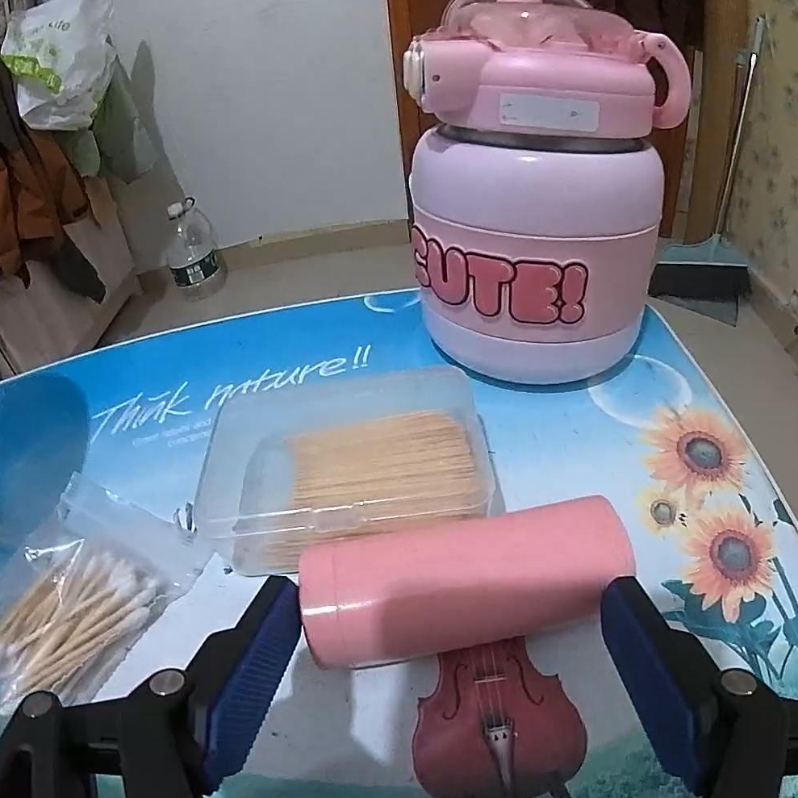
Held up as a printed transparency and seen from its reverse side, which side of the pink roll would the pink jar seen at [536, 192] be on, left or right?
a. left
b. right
a
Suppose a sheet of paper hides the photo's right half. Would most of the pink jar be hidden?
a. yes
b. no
a
